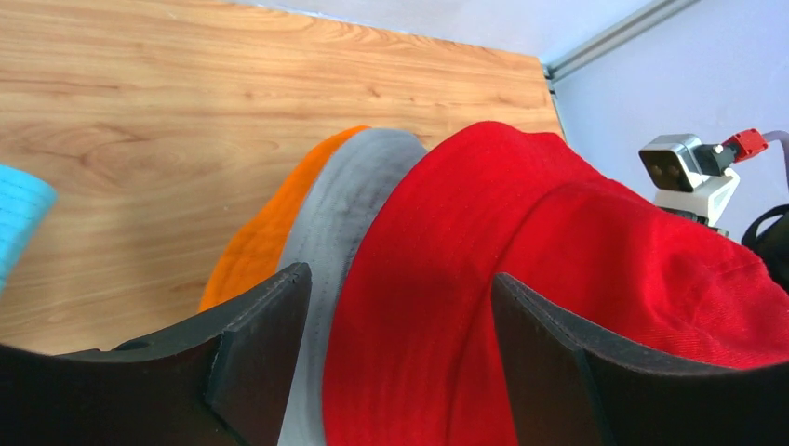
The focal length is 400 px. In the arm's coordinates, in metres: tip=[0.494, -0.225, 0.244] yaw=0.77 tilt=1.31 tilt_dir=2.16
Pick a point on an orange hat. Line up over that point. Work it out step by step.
Orange hat: pixel (270, 232)
Going straight down, the gripper lands at: (349, 294)
Offset right in the picture ≈ -0.032 m
Offset up in the picture ≈ 0.029 m
Picture right, in the arm's axes = (cos(yaw), sin(yaw)) = (cos(0.77), sin(0.77)) = (0.718, 0.696)
Picture up, in the arm's axes = (-sin(yaw), cos(yaw)) = (-0.696, 0.718)
Move = offset right × picture right + offset up × picture up = -0.032 × (0.718, 0.696) + 0.029 × (-0.696, 0.718) = (-0.043, -0.001) m
New position = tip + move = (0.494, -0.225) + (-0.043, -0.001) = (0.451, -0.226) m
Distance to move = √((-0.043)² + (-0.001)²) = 0.043 m
Lined up to begin with (within 0.02 m)? 0.043 ≥ 0.02, so no
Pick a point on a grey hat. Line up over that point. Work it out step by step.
Grey hat: pixel (350, 204)
Going straight down, the gripper lands at: (349, 294)
Offset right in the picture ≈ -0.001 m
Offset up in the picture ≈ 0.045 m
Picture right, in the arm's axes = (cos(yaw), sin(yaw)) = (cos(0.77), sin(0.77)) = (0.718, 0.696)
Picture up, in the arm's axes = (-sin(yaw), cos(yaw)) = (-0.696, 0.718)
Move = offset right × picture right + offset up × picture up = -0.001 × (0.718, 0.696) + 0.045 × (-0.696, 0.718) = (-0.032, 0.032) m
New position = tip + move = (0.494, -0.225) + (-0.032, 0.032) = (0.462, -0.193) m
Distance to move = √((-0.032)² + 0.032²) = 0.045 m
Lined up to begin with (within 0.02 m)? 0.045 ≥ 0.02, so no
